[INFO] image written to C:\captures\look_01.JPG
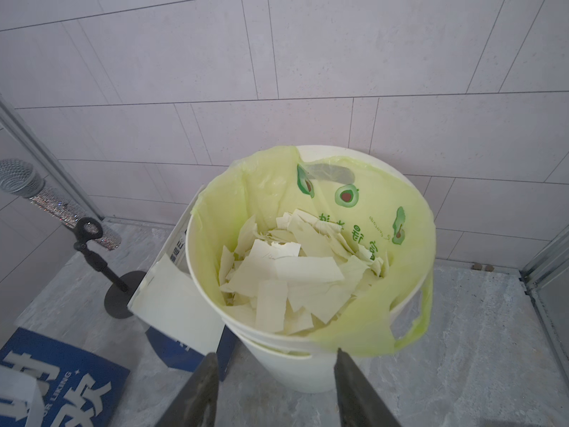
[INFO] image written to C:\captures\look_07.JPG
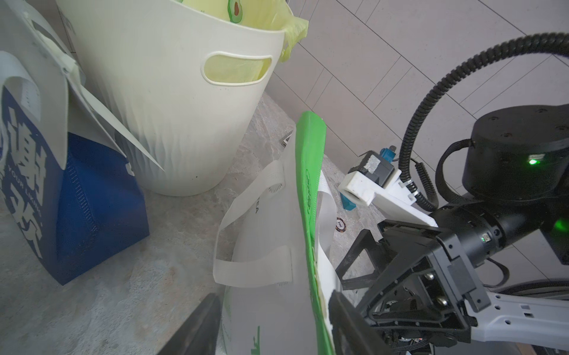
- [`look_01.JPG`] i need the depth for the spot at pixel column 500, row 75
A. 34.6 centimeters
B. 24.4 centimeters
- A.
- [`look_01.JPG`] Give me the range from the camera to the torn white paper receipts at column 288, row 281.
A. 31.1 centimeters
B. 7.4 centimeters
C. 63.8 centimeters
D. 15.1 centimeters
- A.
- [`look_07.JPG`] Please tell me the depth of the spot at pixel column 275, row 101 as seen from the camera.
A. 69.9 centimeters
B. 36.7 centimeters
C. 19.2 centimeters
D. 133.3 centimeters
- A.
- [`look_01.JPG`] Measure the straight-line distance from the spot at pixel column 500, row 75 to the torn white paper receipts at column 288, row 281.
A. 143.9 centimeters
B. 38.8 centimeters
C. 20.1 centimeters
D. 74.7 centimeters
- B.
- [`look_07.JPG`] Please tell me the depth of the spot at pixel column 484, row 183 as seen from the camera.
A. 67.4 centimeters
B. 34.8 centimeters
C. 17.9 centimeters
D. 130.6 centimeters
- C.
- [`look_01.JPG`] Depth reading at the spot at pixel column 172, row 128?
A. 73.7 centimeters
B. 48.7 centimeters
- B.
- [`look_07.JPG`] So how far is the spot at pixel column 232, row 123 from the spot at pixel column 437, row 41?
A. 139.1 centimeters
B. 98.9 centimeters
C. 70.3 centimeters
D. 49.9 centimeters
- D.
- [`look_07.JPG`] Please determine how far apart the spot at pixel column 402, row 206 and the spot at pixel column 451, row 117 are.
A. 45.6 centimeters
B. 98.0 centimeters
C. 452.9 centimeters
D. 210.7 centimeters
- A.
